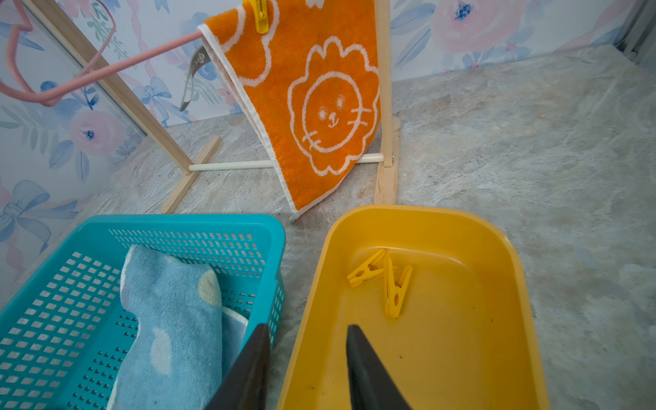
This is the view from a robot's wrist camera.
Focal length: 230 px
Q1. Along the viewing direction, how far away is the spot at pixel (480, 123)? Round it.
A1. Approximately 0.36 meters.

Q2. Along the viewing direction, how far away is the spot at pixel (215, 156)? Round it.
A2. Approximately 0.55 meters.

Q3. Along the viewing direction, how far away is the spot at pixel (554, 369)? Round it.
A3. Approximately 0.19 meters.

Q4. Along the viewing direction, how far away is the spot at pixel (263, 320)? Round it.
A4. Approximately 0.18 meters.

